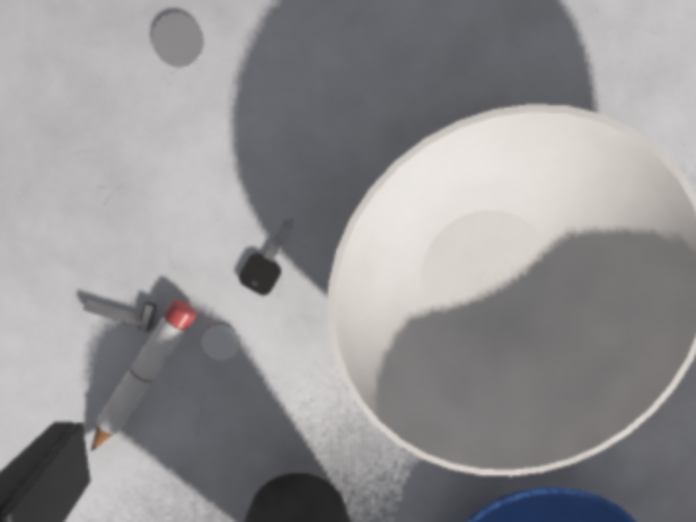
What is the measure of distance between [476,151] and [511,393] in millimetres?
131

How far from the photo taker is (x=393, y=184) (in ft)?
0.933

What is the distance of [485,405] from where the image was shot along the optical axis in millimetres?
328

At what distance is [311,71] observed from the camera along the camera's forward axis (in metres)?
0.310

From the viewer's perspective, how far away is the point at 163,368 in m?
0.341

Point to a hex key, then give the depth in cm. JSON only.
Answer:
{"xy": [124, 315], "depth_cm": 32.7}

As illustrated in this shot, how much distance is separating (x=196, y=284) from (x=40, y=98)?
11.9 cm

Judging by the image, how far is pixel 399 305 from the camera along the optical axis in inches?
13.04

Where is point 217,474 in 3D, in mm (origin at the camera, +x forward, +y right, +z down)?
(358, -78, 128)

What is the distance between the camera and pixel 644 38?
0.316 metres

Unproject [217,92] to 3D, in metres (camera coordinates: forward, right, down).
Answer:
(0.310, -0.065, -0.083)

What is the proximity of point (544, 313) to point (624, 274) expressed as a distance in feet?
0.147

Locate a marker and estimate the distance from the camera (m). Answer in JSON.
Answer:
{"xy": [143, 370], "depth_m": 0.326}

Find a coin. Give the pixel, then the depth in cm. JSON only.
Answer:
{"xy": [219, 341], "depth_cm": 33.7}

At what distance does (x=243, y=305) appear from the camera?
1.100 ft

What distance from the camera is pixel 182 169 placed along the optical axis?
31.7cm

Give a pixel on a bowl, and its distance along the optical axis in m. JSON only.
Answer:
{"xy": [521, 290], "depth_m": 0.337}

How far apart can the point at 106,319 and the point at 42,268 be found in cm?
4.3
